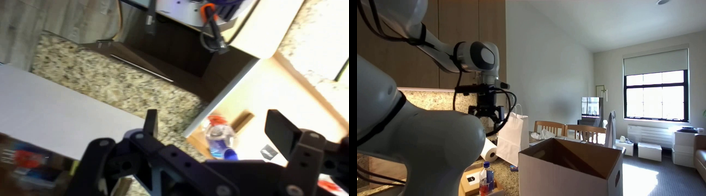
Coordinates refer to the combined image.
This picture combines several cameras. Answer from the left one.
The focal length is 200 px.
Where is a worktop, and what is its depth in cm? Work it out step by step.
Position in the image: (109, 78)
Edges: (36, 50), (189, 124)
Size in pixels = √((189 - 36)² + (124 - 50)²) = 170 px
Real size ≈ 45.5 cm
Depth = focal length × real size / size in pixels = 200 × 45.5 / 170 = 53.5 cm
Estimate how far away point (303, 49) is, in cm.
53.4
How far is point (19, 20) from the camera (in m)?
1.339
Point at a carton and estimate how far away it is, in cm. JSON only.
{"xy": [242, 122], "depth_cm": 57.7}
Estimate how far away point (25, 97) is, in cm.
39.7
